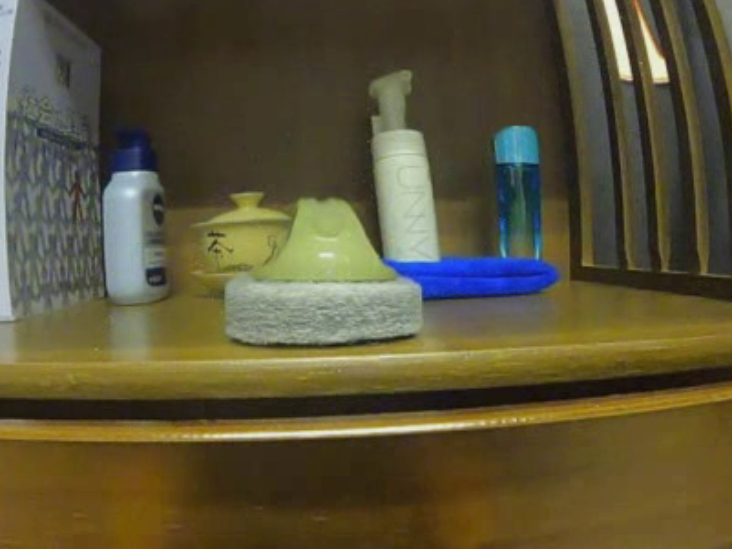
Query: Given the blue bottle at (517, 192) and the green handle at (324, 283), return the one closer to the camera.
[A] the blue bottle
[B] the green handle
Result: B
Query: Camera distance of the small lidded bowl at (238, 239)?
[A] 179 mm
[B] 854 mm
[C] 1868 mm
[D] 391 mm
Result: D
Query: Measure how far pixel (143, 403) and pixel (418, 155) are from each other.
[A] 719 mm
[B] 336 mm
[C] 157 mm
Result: B
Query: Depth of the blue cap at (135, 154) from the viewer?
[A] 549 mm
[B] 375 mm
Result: B
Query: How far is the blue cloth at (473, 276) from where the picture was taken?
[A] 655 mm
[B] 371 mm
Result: B
